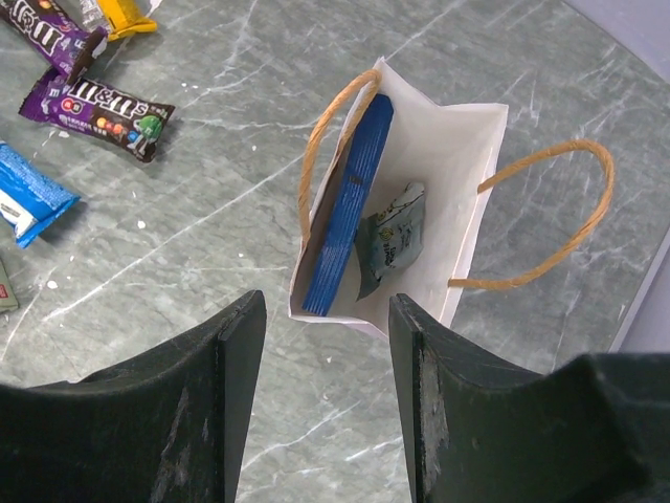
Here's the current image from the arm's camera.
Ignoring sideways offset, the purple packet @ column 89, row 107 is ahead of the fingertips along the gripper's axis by 25.0 centimeters.
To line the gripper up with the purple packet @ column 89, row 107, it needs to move 22.7 centimeters left.
